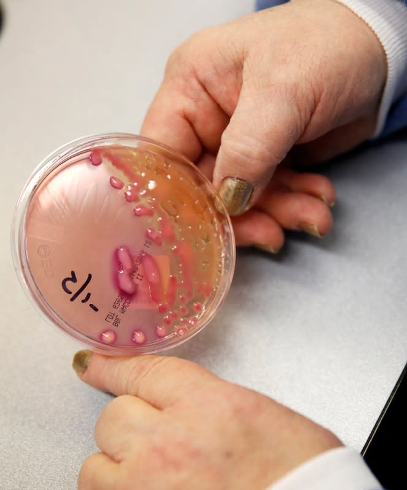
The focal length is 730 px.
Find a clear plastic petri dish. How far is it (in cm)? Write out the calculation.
Pixel: (124, 244)
Endpoints: (37, 166), (208, 321)
Span in pixels = sqrt((208 - 37)**2 + (321 - 166)**2) = 231 px
Actual span ~ 9.3 cm
Depth = focal length * actual span / span in pixels = 730 * 9.3 / 231 = 29.4 cm
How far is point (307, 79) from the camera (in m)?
0.292
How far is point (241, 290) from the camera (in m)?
0.329
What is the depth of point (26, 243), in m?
0.283
